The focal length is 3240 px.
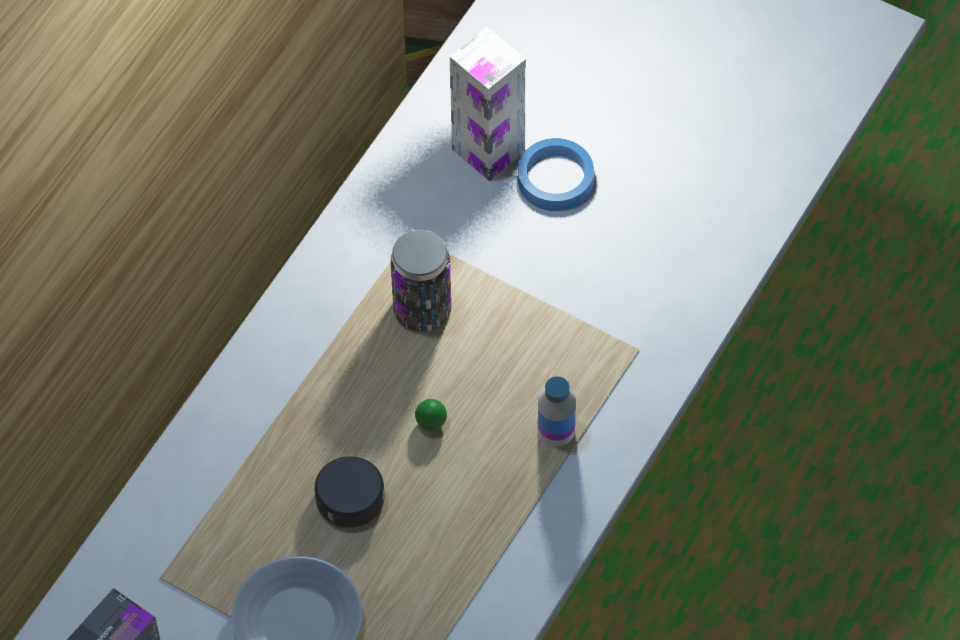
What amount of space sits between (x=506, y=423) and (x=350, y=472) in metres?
0.213

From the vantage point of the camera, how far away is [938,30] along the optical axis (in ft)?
17.785

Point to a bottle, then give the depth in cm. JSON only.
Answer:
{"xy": [556, 412], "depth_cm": 394.8}

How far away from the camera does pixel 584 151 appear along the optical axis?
4221mm

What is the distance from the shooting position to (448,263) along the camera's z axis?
4.021 m

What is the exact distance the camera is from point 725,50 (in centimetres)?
433.4

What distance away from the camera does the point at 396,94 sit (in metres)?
5.199

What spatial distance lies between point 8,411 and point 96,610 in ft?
2.249

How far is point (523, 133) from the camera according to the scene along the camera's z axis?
4.209m

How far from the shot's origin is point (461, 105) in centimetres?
414.2

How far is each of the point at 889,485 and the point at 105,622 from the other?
1636 millimetres

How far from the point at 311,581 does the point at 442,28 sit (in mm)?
1567

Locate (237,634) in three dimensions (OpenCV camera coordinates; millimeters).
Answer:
(-289, 375, 3861)

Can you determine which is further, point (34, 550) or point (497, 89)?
point (34, 550)

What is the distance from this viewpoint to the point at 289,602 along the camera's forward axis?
12.797ft

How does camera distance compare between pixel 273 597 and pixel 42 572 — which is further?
pixel 42 572

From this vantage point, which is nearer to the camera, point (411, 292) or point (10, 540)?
point (411, 292)

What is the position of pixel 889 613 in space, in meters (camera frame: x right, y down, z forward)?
(0.614, 0.440, 4.852)
